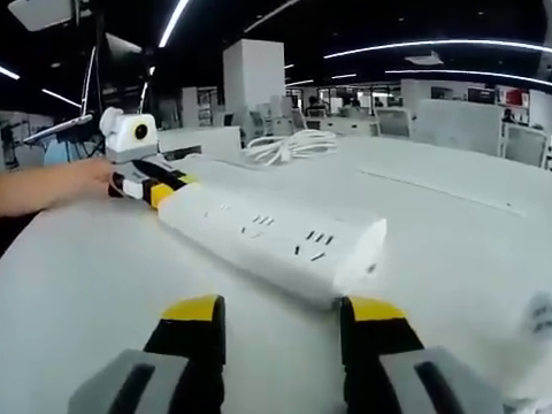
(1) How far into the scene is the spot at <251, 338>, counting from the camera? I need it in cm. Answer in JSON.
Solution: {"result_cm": 11}
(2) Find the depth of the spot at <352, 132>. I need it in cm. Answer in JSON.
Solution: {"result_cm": 262}
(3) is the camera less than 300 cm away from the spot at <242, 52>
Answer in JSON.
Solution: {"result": false}
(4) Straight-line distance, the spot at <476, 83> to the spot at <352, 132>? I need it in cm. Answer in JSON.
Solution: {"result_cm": 337}
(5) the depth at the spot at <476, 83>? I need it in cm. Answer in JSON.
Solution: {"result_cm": 302}
